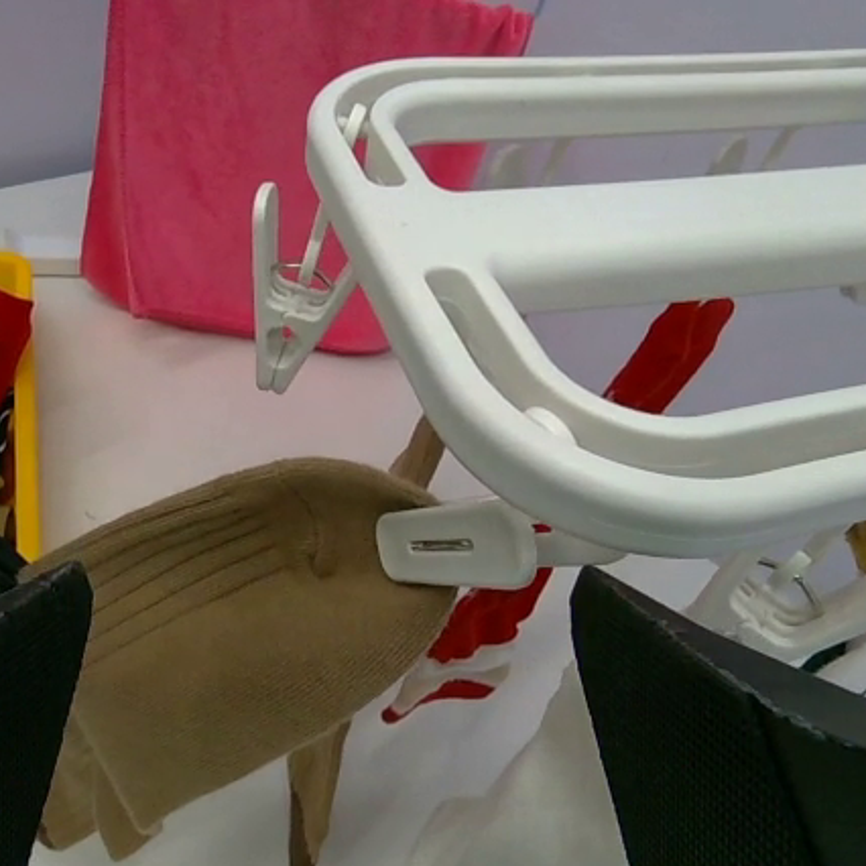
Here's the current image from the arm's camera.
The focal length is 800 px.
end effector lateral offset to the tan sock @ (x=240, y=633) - Left 2.4 cm
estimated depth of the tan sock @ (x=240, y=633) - 21.0 cm
